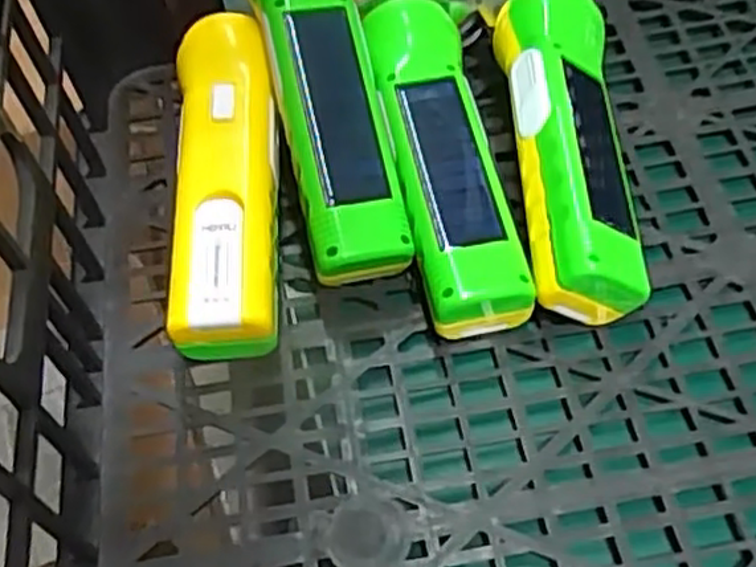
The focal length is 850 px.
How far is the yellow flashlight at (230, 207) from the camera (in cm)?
38.0
